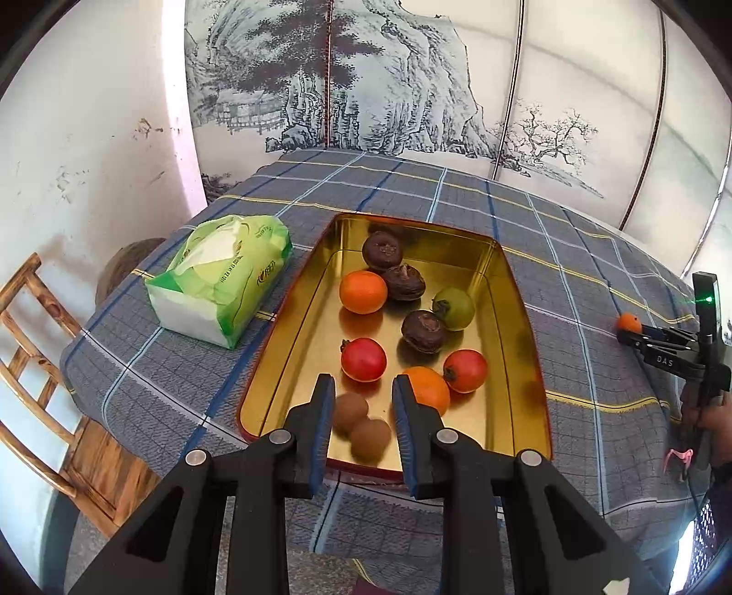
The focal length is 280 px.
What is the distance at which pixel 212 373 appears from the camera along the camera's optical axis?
0.638ft

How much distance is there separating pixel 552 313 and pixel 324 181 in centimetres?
42.9

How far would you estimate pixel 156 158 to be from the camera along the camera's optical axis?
650 millimetres

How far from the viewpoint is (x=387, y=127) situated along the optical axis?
651mm

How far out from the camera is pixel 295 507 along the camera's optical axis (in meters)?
0.134

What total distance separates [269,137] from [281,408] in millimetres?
820

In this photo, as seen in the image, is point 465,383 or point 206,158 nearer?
point 465,383

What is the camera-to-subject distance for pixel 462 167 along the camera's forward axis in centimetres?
69.2

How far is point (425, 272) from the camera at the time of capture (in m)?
0.293

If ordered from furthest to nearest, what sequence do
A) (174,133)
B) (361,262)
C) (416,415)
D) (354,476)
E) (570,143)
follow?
1. (174,133)
2. (570,143)
3. (361,262)
4. (354,476)
5. (416,415)

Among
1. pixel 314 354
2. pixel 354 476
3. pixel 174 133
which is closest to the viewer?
pixel 354 476

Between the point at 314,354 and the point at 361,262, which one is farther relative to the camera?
the point at 361,262

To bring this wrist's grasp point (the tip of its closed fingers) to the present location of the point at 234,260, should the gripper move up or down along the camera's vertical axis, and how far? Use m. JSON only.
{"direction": "up", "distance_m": 0.074}

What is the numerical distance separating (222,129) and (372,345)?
905 mm

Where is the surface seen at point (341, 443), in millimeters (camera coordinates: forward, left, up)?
(167, 15, -86)

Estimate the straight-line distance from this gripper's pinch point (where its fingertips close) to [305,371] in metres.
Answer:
0.084

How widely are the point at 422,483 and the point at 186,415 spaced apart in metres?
0.182

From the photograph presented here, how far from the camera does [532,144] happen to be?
1.903ft

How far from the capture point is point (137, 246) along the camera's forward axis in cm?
66.5

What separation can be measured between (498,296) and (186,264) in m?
0.277

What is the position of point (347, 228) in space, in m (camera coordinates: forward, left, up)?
(0.282, 0.017, 0.085)

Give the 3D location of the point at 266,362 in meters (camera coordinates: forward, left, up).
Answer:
(0.159, 0.058, -0.031)

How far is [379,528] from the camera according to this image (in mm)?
128

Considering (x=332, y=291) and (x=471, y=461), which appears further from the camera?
(x=332, y=291)

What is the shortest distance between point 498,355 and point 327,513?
18.2cm

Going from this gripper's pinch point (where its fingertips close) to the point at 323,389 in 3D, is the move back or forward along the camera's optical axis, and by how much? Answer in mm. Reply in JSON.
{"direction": "back", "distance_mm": 29}

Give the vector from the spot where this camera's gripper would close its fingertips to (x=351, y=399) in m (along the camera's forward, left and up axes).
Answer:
(0.042, 0.008, -0.022)
